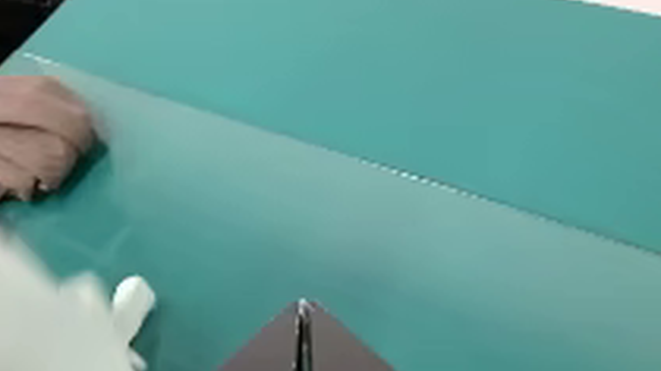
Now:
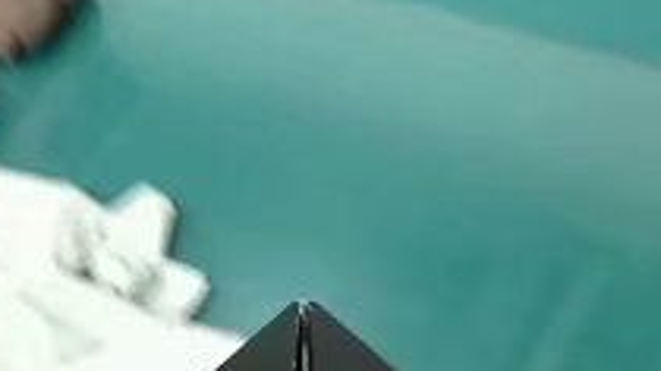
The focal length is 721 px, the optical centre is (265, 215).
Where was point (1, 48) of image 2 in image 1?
[21, 189]
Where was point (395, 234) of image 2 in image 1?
out of view
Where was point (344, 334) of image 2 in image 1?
on the gripper
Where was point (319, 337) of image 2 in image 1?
on the gripper
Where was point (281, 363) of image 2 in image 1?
on the gripper
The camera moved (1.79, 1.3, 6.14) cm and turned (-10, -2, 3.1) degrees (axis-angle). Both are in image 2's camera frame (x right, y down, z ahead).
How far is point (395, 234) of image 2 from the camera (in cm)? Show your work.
Match in image 1: out of view, so can't triangulate
Estimated depth ≈ 58.1 cm
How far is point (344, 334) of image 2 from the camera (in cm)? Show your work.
Match in image 1: it moves with the camera, so can't triangulate
Estimated depth ≈ 14.8 cm
